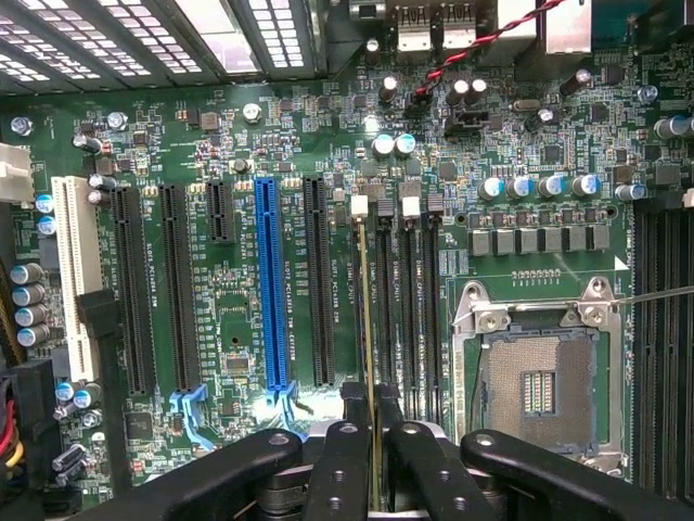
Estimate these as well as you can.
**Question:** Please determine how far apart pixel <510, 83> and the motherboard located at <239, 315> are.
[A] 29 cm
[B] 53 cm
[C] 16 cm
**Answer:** [C]

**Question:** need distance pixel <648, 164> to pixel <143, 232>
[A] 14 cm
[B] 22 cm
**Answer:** [B]

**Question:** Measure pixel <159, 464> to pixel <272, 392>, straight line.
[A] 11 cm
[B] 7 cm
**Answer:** [B]

